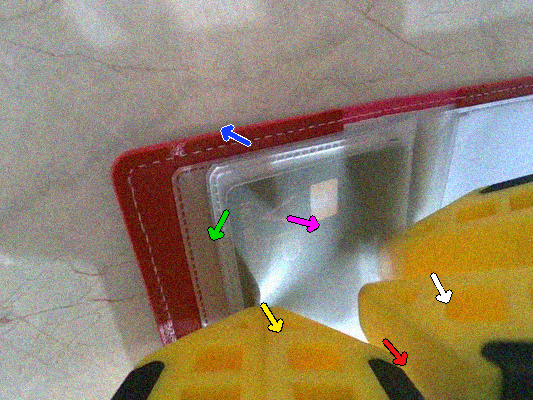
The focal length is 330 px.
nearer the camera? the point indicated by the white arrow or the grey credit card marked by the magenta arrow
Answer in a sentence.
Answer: Between the point indicated by the white arrow and the grey credit card marked by the magenta arrow, the lens is nearest to the point indicated by the white arrow.
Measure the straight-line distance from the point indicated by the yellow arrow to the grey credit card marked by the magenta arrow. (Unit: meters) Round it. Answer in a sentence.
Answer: The grey credit card marked by the magenta arrow lies at a distance from the point indicated by the yellow arrow of about 0.03 metres.
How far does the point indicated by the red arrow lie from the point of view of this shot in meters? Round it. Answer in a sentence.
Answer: The distance between the lens and the point indicated by the red arrow is 0.07 metres.
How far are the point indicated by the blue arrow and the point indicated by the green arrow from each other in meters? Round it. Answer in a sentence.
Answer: A straight line from the point indicated by the blue arrow to the point indicated by the green arrow would be 0.03 metres long.
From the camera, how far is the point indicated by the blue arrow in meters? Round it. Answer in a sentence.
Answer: From where the picture was taken, the point indicated by the blue arrow is about 0.08 metres away.
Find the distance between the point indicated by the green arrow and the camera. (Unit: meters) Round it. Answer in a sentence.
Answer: In this image, the depth of the point indicated by the green arrow is roughly 0.08 metres.
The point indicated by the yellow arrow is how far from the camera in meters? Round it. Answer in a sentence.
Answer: In camera coordinates, the point indicated by the yellow arrow has a depth of 0.08 metres.
